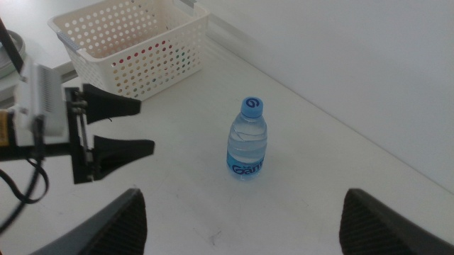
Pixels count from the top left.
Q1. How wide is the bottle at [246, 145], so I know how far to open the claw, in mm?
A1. I'd put it at 60 millimeters.

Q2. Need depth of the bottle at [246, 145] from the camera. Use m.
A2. It's roughly 0.492 meters from the lens.

